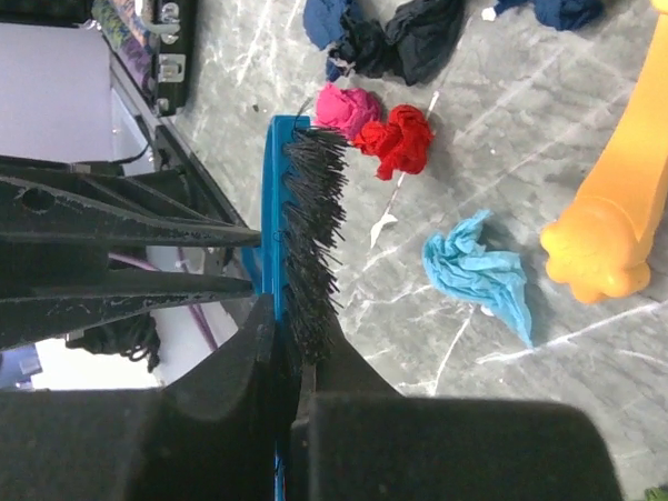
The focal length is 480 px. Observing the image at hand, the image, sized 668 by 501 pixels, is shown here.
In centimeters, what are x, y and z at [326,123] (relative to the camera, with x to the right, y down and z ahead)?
(-0.5, -7.5, 28.5)

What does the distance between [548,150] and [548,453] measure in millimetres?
201

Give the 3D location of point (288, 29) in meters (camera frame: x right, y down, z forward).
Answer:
(-0.032, -0.155, 0.333)

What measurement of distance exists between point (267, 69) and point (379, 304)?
198mm

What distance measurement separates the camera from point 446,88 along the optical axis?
24.1 cm

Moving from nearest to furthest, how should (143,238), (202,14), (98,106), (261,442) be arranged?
(261,442) < (143,238) < (202,14) < (98,106)

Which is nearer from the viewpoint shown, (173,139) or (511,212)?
(511,212)

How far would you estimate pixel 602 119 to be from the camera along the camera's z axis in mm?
188

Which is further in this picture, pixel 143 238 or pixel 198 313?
pixel 198 313

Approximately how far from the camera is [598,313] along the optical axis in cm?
20.8

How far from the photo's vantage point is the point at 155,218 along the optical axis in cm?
17.7

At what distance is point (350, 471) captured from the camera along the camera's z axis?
3.0cm

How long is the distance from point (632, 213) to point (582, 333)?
0.218 feet

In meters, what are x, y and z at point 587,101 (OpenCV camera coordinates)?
(0.099, -0.059, 0.191)

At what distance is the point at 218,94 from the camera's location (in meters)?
0.441

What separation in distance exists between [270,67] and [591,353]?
28.6 centimetres

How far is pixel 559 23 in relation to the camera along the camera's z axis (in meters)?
0.177

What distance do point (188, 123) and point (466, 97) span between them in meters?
0.359

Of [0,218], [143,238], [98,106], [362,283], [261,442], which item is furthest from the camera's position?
[98,106]

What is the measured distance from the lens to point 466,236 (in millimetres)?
232

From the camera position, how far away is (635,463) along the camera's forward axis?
8.28 inches

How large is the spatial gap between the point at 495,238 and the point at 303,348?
168 mm

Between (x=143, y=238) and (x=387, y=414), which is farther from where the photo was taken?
(x=143, y=238)
